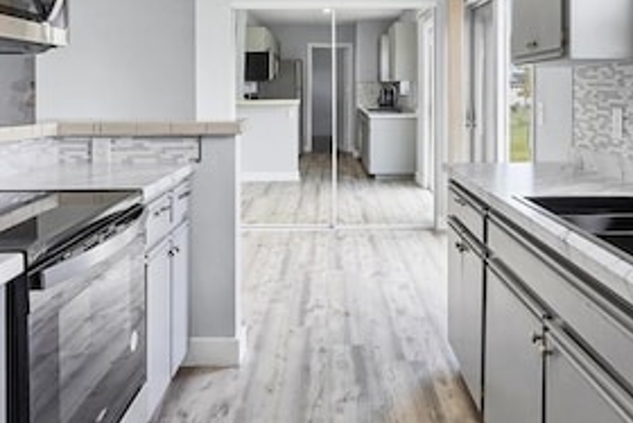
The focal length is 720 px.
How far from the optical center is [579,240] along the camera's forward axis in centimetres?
156

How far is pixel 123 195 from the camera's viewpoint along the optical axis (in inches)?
87.6

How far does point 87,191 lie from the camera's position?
235 centimetres

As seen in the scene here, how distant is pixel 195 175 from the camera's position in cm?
320

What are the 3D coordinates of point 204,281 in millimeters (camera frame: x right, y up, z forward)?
(-491, -296, 3288)

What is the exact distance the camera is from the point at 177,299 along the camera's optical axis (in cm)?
304

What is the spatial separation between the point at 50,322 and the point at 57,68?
5984 millimetres

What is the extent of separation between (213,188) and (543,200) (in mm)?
1540

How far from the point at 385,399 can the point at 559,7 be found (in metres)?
1.65

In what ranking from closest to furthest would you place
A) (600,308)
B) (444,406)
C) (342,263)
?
(600,308) → (444,406) → (342,263)

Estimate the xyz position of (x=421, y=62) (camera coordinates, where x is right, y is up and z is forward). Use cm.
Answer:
(105, 149, 697)

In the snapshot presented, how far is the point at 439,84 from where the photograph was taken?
238 inches

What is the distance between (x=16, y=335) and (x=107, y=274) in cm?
50

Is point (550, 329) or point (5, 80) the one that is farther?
point (5, 80)

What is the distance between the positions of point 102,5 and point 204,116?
1.87 meters

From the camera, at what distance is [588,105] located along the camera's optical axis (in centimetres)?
312

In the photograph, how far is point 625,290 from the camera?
1.28 metres

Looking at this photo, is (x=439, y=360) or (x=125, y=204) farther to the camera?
(x=439, y=360)

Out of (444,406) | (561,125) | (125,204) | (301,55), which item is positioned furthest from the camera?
(301,55)

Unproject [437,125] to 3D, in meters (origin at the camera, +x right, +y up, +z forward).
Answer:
(1.07, 0.76, 6.23)

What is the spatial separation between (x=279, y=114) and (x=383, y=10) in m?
1.64

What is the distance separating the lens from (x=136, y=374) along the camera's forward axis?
234 centimetres

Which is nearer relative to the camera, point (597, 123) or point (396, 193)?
point (597, 123)
